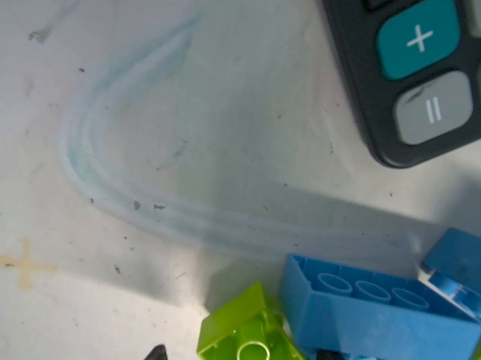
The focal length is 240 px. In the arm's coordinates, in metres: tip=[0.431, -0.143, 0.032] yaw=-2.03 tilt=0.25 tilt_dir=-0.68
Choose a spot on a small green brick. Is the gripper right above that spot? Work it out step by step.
Small green brick: at (247, 350)
Where the gripper would land: (239, 354)
Gap right in the picture ~ 0.002 m
Gap up in the picture ~ 0.002 m
Picture right, in the arm's axes = (cos(yaw), sin(yaw)) = (cos(-2.03), sin(-2.03)) = (-0.443, -0.896)
Picture up, in the arm's axes = (-sin(yaw), cos(yaw)) = (0.896, -0.443)
Move = gap right * picture right + gap up * picture up = 0.002 * (-0.443, -0.896) + 0.002 * (0.896, -0.443) = (0.001, -0.003) m
Goal = tip + move = (0.431, -0.143) + (0.001, -0.003) = (0.432, -0.146) m
Length of the move = sqrt(0.001**2 + (-0.003)**2) = 0.003 m
Lined up (within 0.02 m)? 0.003 < 0.02, so yes
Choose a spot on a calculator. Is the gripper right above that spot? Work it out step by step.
Calculator: at (462, 54)
Where the gripper would land: (239, 354)
Gap right in the picture ~ 0.069 m
Gap up in the picture ~ 0.099 m
Picture right, in the arm's axes = (cos(yaw), sin(yaw)) = (cos(-2.03), sin(-2.03)) = (-0.443, -0.896)
Picture up, in the arm's axes = (-sin(yaw), cos(yaw)) = (0.896, -0.443)
Move = gap right * picture right + gap up * picture up = 0.069 * (-0.443, -0.896) + 0.099 * (0.896, -0.443) = (0.058, -0.106) m
Goal = tip + move = (0.431, -0.143) + (0.058, -0.106) = (0.489, -0.249) m
Length of the move = sqrt(0.058**2 + (-0.106)**2) = 0.121 m
Lined up (within 0.02 m)? 0.121 >= 0.02, so no
